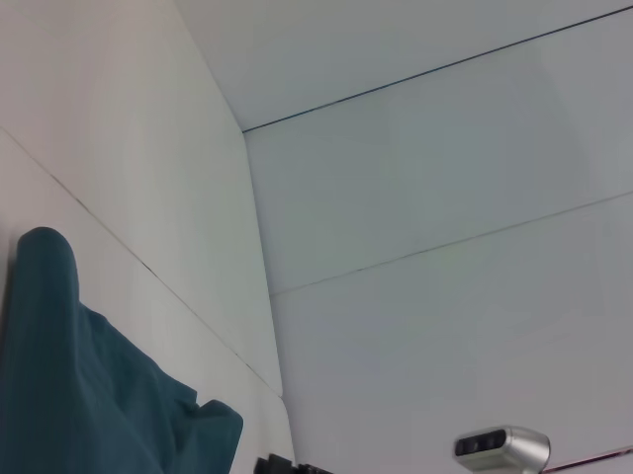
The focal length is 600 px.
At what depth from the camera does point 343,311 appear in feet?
3.35

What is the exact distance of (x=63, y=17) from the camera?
547 millimetres

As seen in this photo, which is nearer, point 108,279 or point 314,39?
point 108,279

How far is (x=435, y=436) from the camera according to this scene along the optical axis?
0.89 m

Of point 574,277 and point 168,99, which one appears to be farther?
point 574,277

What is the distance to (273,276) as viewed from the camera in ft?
3.56

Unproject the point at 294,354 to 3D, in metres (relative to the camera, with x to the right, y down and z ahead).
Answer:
(-0.027, 0.190, 1.011)

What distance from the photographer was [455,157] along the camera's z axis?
1086 mm

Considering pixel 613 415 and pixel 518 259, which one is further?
pixel 518 259

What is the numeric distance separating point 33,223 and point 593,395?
777mm

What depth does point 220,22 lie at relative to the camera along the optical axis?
101.7cm

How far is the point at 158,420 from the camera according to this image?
0.50 m

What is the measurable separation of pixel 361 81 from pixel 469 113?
21.4cm

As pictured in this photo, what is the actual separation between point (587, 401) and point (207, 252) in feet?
1.88

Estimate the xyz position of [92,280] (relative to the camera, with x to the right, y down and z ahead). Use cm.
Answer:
(-16.5, 3.0, 45.9)

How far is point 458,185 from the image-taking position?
106.2 cm

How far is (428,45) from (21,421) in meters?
0.99
